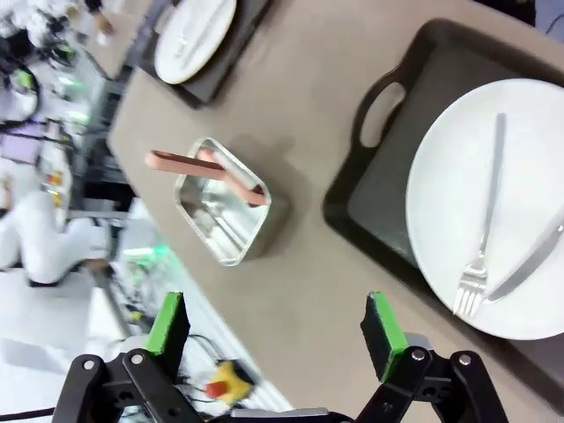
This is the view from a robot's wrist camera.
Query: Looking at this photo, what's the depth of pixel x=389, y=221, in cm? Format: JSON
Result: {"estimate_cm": 35}
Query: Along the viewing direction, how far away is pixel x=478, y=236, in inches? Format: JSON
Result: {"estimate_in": 11}
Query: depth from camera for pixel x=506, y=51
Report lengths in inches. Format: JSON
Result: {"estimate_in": 10}
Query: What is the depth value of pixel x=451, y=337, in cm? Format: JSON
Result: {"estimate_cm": 29}
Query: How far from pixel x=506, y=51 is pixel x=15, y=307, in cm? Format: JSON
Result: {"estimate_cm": 350}
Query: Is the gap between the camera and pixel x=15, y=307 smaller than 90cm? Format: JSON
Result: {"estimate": false}
